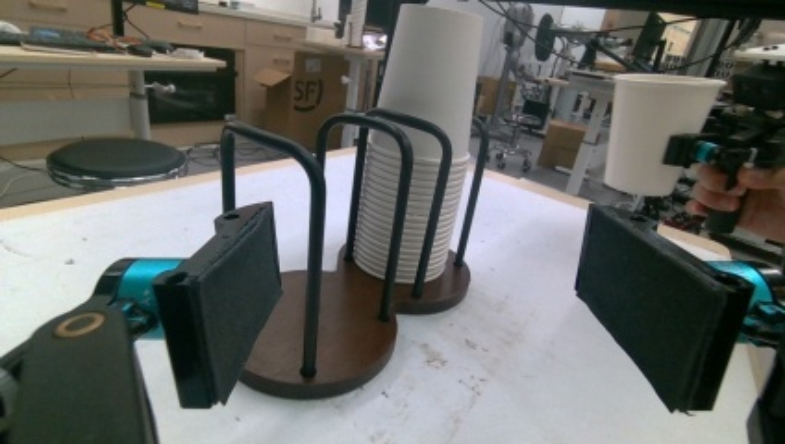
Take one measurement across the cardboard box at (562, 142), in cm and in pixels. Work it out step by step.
Real size ≈ 39.8 cm
Edge pixels: (555, 164), (569, 122)
Apparent size = √((569 − 555)² + (164 − 122)²) = 44 px
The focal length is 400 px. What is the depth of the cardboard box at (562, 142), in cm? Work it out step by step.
Distance = focal length × real size ÷ apparent size = 400 × 39.8 ÷ 44 = 361.8 cm
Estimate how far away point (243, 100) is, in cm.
260.1
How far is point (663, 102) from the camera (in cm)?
30.7
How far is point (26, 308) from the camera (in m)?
0.23
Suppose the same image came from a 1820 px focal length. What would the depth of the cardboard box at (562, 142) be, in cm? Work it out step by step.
Distance = focal length × real size ÷ apparent size = 1820 × 39.8 ÷ 44 = 1646.3 cm
